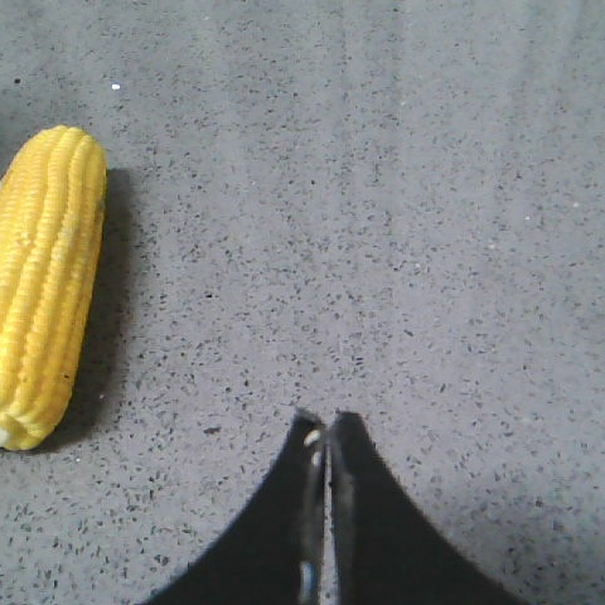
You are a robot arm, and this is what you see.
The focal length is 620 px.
### Check the distance from my fingertips to the corn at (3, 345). Give it in inches. Tell me briefly.
Roughly 5.8 inches.

